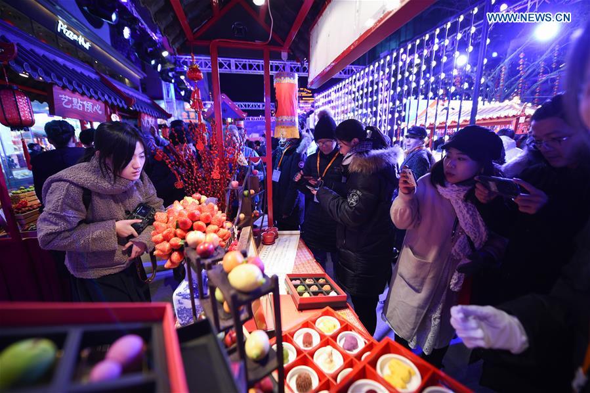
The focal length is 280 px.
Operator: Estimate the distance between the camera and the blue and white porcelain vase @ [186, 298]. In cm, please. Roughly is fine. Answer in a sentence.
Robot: The blue and white porcelain vase @ [186, 298] has a depth from the camera of 106cm.
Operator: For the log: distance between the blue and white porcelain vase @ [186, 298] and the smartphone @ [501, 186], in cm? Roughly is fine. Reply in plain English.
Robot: Straight-line distance, the blue and white porcelain vase @ [186, 298] to the smartphone @ [501, 186]: 123cm.
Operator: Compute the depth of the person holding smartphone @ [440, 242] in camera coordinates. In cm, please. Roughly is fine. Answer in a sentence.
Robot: In camera coordinates, the person holding smartphone @ [440, 242] has a depth of 122cm.
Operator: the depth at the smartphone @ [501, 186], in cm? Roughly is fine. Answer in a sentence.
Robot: Looking through the camera, the smartphone @ [501, 186] is about 98cm away.
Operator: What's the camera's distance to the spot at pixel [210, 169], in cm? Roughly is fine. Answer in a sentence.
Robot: The camera sees the spot at pixel [210, 169] at a depth of 155cm.
